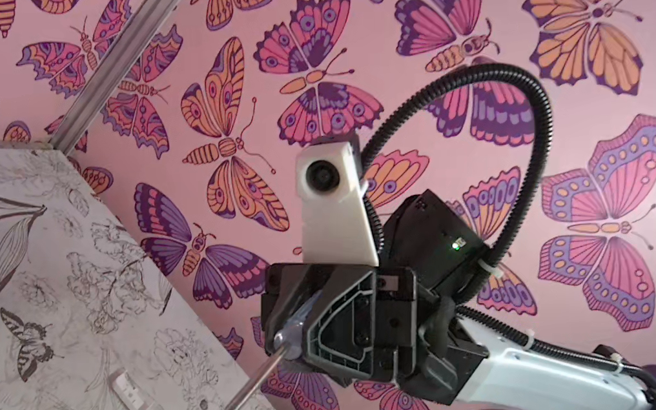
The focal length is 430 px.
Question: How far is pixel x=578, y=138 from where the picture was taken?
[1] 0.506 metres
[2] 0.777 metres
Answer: 2

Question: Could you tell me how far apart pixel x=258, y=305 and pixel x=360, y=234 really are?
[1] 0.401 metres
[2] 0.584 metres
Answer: 2

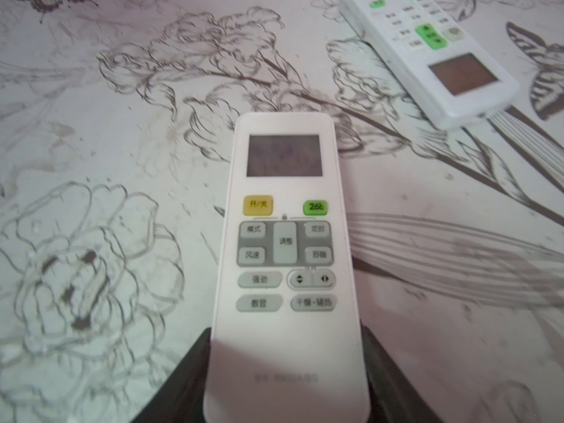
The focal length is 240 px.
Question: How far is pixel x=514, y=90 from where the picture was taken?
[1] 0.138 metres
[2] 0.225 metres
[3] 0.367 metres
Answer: 1

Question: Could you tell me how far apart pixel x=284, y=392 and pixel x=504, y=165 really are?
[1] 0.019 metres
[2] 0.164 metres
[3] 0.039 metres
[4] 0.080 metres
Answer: 2

